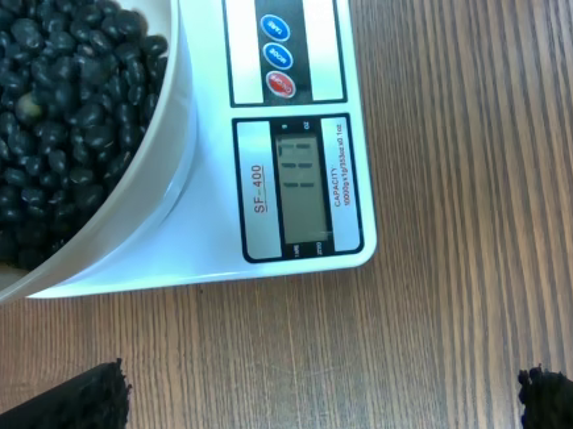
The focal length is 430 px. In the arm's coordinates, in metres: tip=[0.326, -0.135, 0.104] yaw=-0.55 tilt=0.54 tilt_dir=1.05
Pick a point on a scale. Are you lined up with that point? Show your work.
Scale: pixel (272, 216)
Where the gripper would land: (337, 324)
Offset right in the image ≈ -0.031 m
Offset up in the image ≈ 0.052 m
Image right, in the arm's axes = (cos(yaw), sin(yaw)) = (cos(-0.55), sin(-0.55)) = (0.853, -0.523)
Image up, in the arm's axes = (-sin(yaw), cos(yaw)) = (0.523, 0.853)
Move = offset right · image right + offset up · image up = -0.031 · (0.853, -0.523) + 0.052 · (0.523, 0.853) = (0.001, 0.061) m
Goal = tip + move = (0.326, -0.135) + (0.001, 0.061) = (0.327, -0.074) m
Distance to move = √(0.001² + 0.061²) = 0.061 m
Lined up (within 0.02 m)? 0.061 ≥ 0.02, so no
